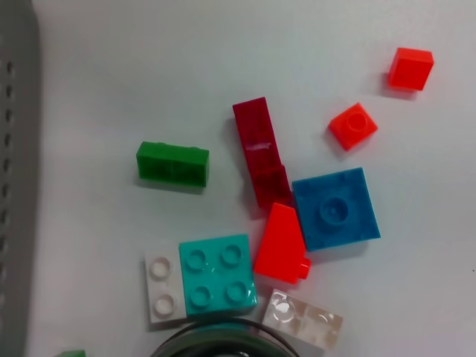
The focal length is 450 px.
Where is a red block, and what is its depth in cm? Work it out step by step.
Pixel: (281, 260)
Edges: (278, 279), (296, 217)
Span in pixels = √((296 − 278)² + (279 − 217)²) = 65 px
True span ≈ 2.7 cm
Distance = focal length × true span / span in pixels = 450 × 2.7 / 65 = 18.7 cm
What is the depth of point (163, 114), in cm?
22.0
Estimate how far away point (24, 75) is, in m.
0.196
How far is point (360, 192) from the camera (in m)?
0.196
